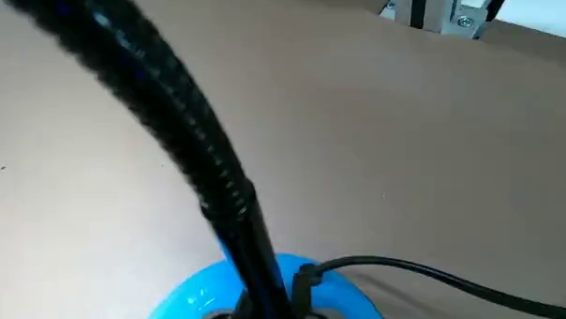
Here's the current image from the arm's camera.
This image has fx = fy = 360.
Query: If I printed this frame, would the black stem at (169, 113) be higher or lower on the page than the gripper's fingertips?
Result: Higher.
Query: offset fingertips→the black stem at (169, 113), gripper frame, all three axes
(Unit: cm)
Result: Left by 1.1 cm / up by 7.3 cm / back by 9.3 cm.
